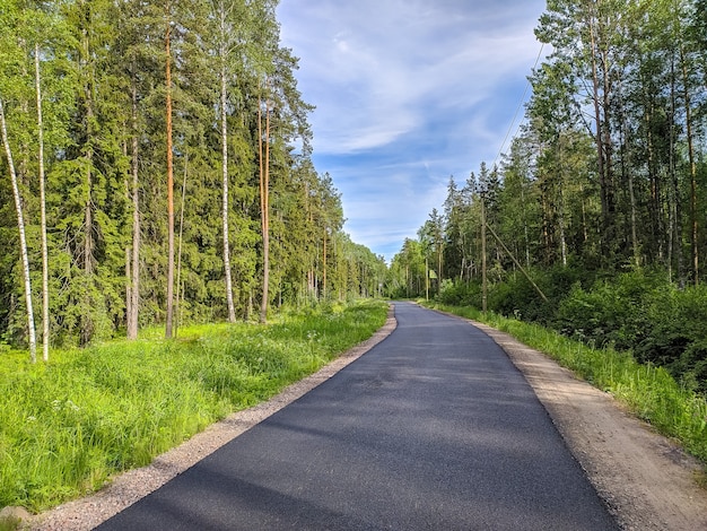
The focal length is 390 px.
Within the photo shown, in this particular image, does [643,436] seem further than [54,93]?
No

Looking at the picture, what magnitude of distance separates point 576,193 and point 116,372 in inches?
1229

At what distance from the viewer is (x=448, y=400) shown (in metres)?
5.73

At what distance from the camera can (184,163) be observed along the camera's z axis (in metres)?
20.9

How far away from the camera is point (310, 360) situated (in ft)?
30.5

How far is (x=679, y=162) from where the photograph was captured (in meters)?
24.0

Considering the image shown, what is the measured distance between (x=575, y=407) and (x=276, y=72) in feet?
72.5

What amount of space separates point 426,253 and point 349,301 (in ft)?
111

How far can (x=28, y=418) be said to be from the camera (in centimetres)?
443

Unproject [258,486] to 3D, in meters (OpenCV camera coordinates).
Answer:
(-0.83, 1.91, 3.33)

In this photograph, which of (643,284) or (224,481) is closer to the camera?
(224,481)

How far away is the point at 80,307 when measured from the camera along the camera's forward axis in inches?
574

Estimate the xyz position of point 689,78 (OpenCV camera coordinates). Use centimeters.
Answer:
(1644, -915, 1884)

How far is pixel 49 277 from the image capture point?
14.3 meters

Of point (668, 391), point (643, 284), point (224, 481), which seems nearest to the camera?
point (224, 481)

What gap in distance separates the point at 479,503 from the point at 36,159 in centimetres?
1786

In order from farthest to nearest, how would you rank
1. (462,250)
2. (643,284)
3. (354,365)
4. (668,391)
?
(462,250)
(643,284)
(354,365)
(668,391)

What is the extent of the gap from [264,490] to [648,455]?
3.75 metres

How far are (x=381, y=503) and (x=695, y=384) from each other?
717cm

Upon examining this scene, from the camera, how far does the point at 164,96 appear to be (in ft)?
52.3

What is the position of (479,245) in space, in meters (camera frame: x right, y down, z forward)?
(14.11, -2.21, 43.16)

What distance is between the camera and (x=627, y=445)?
4105mm

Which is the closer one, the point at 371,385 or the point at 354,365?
the point at 371,385
